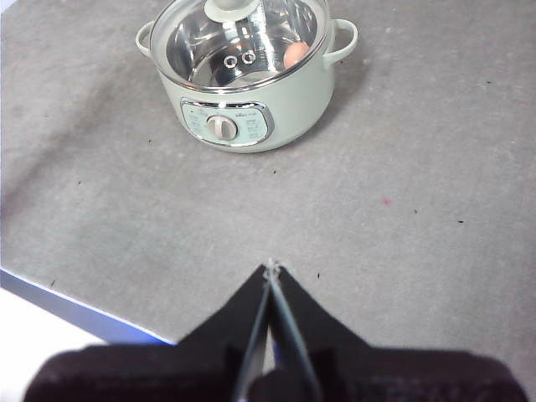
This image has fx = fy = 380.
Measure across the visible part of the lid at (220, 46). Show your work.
Physical span ≈ 22.4 cm
Edge pixels: (150, 46), (319, 46)
Span in the image = 319 - 150 = 169 px
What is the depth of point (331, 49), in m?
0.477
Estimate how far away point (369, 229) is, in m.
0.472
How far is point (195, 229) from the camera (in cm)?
50.9
